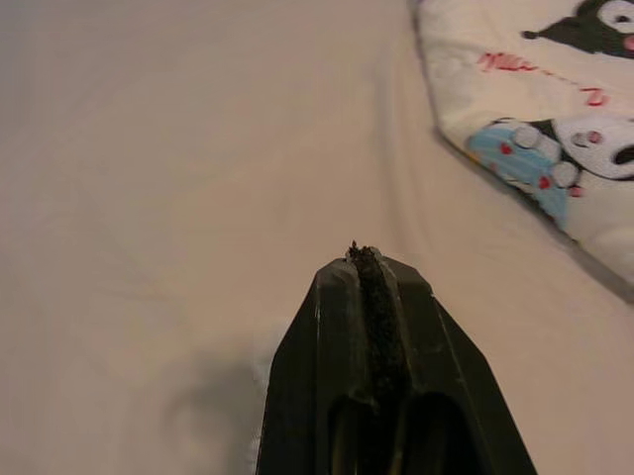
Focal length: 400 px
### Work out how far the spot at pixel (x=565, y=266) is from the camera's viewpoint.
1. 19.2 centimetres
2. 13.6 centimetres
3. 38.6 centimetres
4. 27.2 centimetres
3

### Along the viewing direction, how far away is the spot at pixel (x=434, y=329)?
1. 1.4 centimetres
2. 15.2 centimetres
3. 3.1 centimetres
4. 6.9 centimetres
4

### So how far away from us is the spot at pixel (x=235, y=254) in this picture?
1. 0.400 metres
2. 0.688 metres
1

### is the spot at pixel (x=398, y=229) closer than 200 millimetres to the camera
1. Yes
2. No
2

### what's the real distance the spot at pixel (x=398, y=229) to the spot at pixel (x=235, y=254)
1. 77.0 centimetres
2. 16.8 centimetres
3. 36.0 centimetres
2

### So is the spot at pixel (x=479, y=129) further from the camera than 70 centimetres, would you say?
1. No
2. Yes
1

